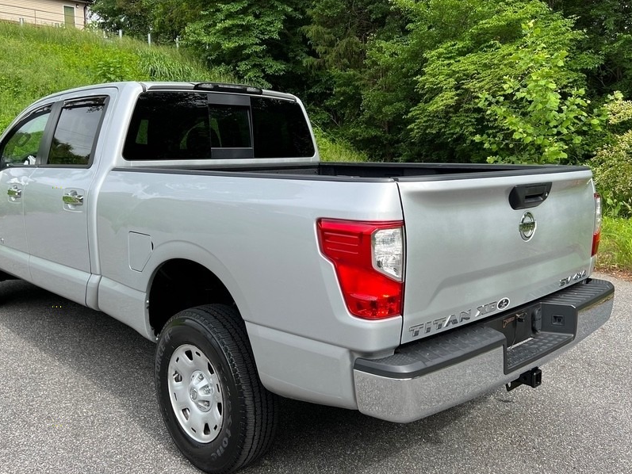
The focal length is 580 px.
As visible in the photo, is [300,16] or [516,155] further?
[300,16]

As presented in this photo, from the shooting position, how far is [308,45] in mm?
22157

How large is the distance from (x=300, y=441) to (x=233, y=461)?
1.74ft

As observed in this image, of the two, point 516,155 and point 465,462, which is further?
point 516,155

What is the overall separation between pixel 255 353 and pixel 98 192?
1.53 m

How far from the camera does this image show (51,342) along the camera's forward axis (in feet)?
14.4

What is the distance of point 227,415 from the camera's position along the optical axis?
2.54 m

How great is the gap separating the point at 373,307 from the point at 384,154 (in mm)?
17559

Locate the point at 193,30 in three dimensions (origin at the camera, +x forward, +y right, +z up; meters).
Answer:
(20.72, -4.46, 7.55)

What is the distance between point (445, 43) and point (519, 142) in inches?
202

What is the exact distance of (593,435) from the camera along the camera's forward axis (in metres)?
3.15

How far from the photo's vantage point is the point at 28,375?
3.77 metres

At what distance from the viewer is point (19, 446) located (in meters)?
2.90

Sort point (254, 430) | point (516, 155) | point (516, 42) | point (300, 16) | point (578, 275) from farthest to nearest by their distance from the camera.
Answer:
point (300, 16) → point (516, 42) → point (516, 155) → point (578, 275) → point (254, 430)

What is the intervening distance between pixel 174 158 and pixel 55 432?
1.72 meters

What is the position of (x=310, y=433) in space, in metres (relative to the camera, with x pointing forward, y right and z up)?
(3.10, -0.03, -1.04)

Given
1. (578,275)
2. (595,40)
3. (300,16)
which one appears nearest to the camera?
(578,275)

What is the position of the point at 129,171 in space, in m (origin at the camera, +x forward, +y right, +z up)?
(3.19, -1.04, 0.37)

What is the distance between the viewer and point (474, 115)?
1326 centimetres

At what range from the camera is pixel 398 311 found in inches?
83.8

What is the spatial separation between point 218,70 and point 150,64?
8.09ft

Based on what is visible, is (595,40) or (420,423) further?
(595,40)

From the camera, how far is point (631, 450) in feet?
9.87
